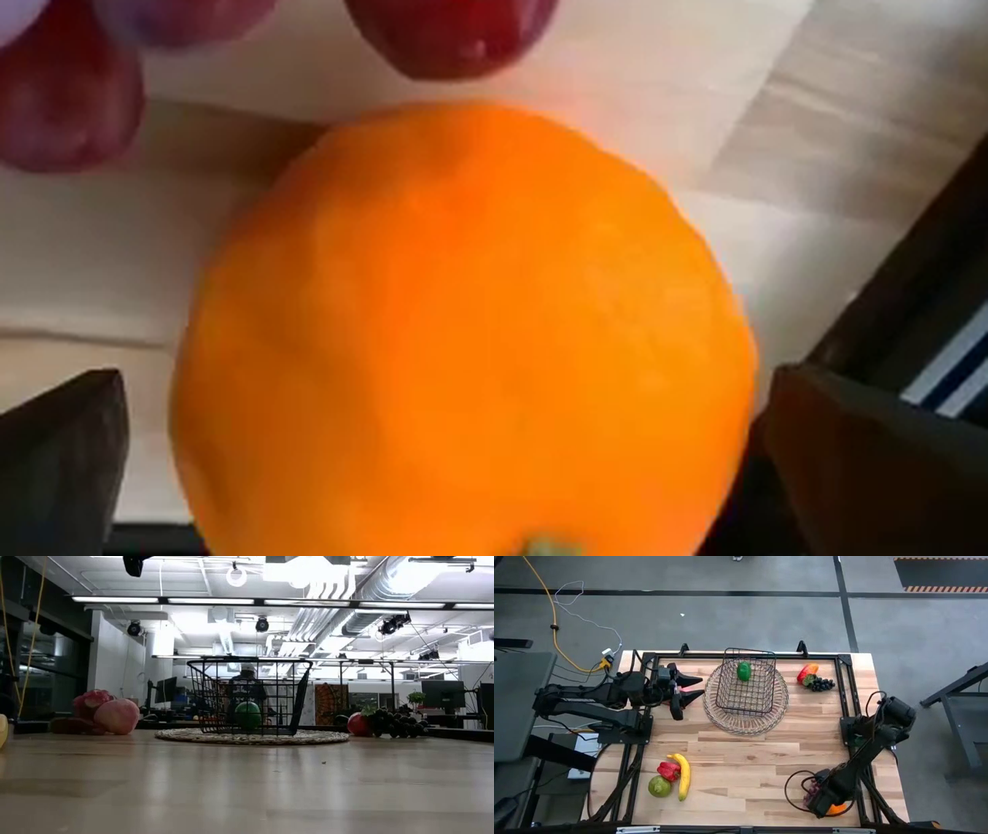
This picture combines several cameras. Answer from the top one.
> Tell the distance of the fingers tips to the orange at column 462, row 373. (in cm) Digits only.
1.6
